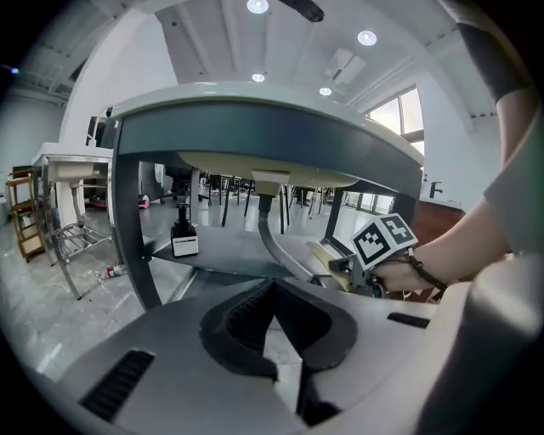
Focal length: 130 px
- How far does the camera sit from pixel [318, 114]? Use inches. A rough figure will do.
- Estimated at 6 inches.
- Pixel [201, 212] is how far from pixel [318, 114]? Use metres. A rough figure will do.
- 1.29 metres
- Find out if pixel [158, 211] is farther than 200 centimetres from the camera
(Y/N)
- N
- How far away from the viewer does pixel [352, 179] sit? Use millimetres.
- It's roughly 279 millimetres from the lens.
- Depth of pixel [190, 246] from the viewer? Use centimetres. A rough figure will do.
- Looks like 30 centimetres.
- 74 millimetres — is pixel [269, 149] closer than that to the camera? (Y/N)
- N
